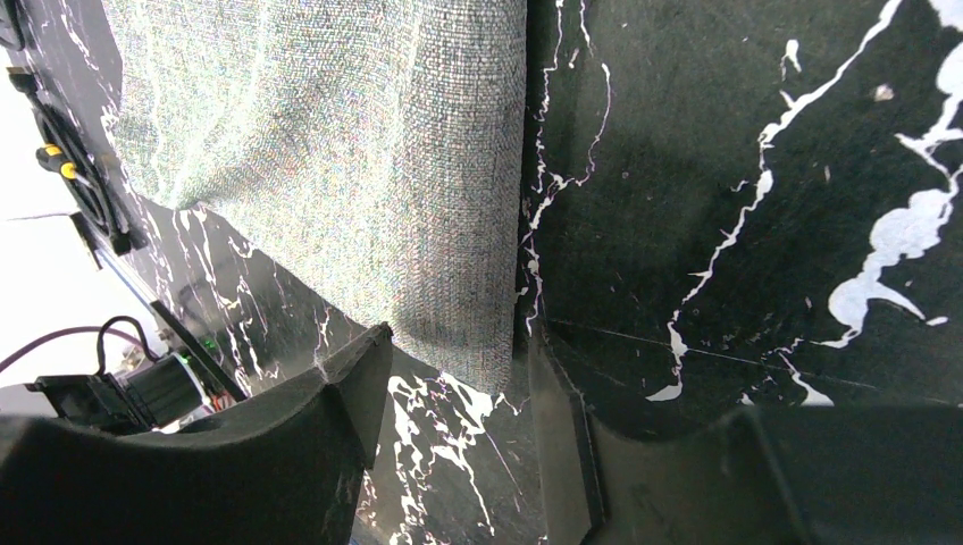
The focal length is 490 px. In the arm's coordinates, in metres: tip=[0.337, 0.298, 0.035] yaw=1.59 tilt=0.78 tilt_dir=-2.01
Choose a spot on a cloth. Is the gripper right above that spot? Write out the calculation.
Cloth: pixel (323, 114)
Where the gripper would land: (456, 335)
Error right in the picture ≈ -0.063 m
Error up in the picture ≈ 0.055 m
Picture right, in the arm's axes = (cos(yaw), sin(yaw)) = (cos(1.59), sin(1.59)) = (-0.019, 1.000)
Picture up, in the arm's axes = (-sin(yaw), cos(yaw)) = (-1.000, -0.019)
Move = error right × picture right + error up × picture up = -0.063 × (-0.019, 1.000) + 0.055 × (-1.000, -0.019) = (-0.054, -0.064) m
Target = tip + move = (0.337, 0.298) + (-0.054, -0.064) = (0.283, 0.234) m
Length of the move = √((-0.054)² + (-0.064)²) = 0.084 m
Lined up (within 0.02 m)? 0.084 ≥ 0.02, so no
